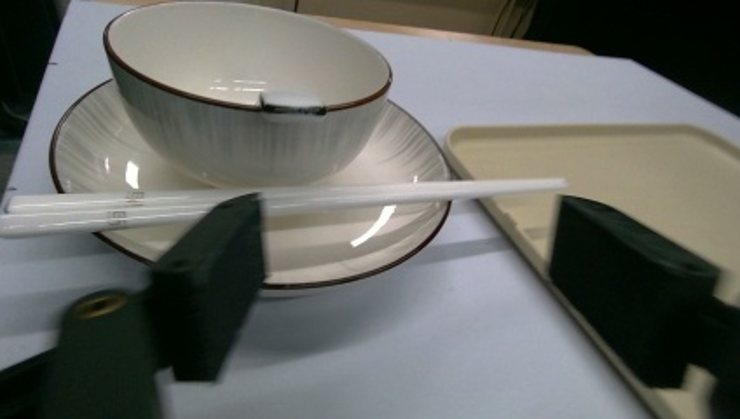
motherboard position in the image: No motherboard visible
